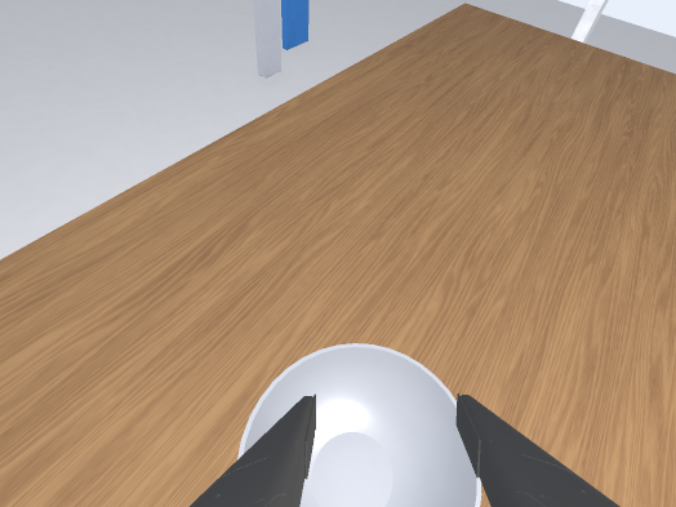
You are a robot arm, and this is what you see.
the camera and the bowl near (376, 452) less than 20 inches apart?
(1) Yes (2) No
(1) Yes
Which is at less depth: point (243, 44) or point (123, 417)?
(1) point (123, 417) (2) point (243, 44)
(1) point (123, 417)
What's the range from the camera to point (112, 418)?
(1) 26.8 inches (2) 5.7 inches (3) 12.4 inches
(3) 12.4 inches
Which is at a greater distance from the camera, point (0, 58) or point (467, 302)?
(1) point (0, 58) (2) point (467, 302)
(1) point (0, 58)
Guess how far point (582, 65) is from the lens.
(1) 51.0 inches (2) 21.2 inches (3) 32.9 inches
(3) 32.9 inches
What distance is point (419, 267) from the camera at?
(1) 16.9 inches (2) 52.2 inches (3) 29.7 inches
(1) 16.9 inches
